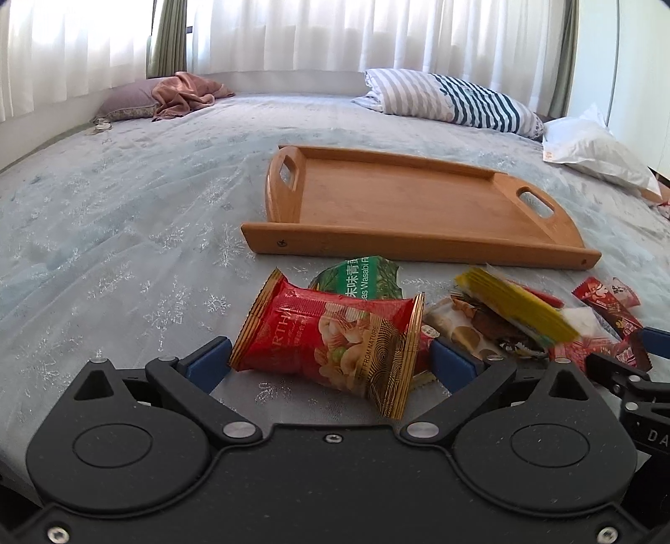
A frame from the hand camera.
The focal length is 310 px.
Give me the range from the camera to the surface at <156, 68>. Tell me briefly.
114.3 cm, roughly.
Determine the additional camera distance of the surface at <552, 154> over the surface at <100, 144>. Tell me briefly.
Close to 28.8 cm.
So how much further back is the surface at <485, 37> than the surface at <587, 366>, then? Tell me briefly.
113.4 cm behind.
